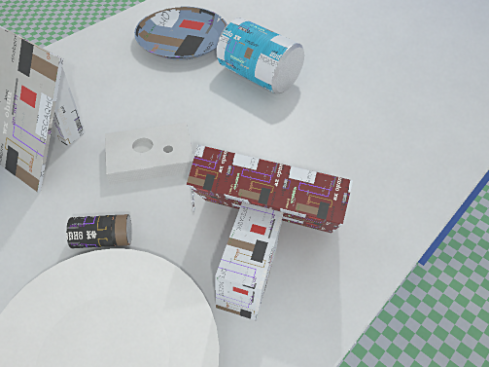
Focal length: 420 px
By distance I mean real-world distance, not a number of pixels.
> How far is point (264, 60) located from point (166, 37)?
Roughly 216 mm.
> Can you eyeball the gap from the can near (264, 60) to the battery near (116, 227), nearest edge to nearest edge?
Roughly 269 mm.
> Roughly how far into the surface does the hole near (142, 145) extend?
Roughly 8 mm.
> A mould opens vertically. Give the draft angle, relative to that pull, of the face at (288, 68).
Roughly 0 degrees.
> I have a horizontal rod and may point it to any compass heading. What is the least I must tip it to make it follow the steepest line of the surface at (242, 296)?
Roughly 90 degrees.
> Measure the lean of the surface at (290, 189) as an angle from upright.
Roughly 60 degrees.
